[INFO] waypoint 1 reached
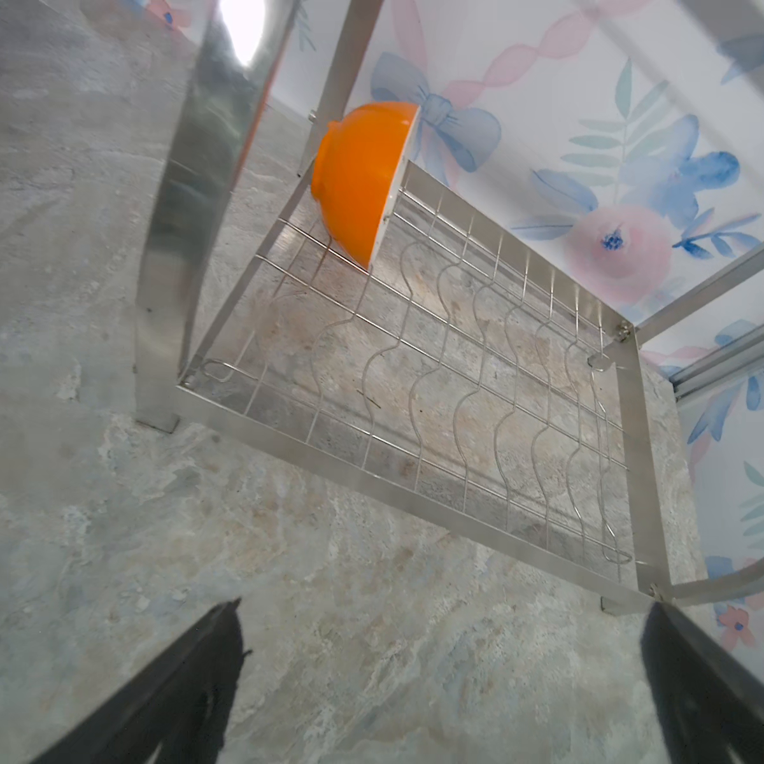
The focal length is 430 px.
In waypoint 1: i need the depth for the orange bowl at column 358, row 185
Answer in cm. About 28.5 centimeters.
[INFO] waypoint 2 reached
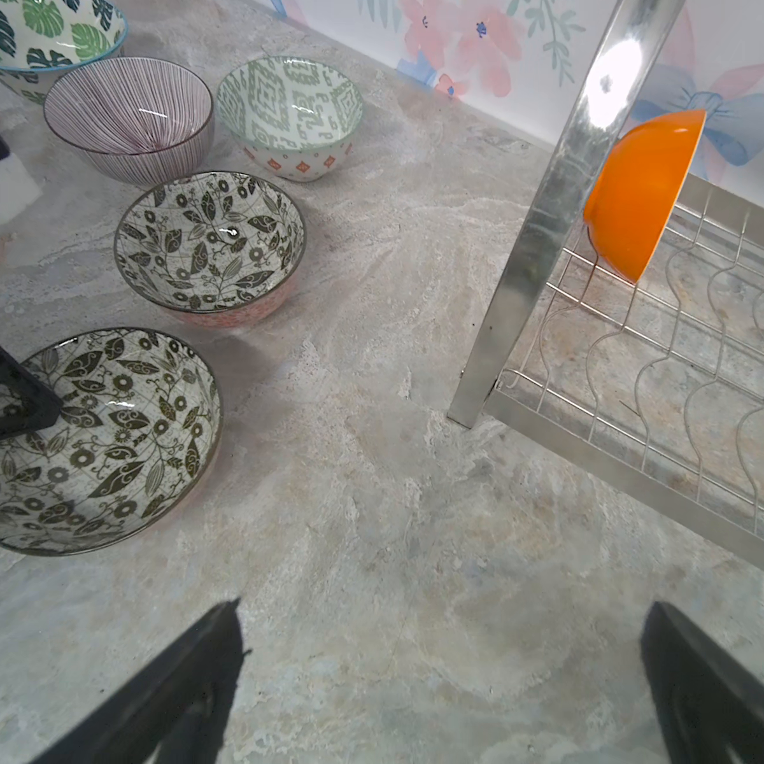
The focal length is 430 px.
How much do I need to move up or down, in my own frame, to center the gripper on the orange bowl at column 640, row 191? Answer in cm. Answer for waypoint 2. About 6.5 centimeters up.
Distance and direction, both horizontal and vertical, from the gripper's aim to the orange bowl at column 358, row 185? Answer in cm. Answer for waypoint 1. About 5.3 centimeters to the left and 6.8 centimeters up.
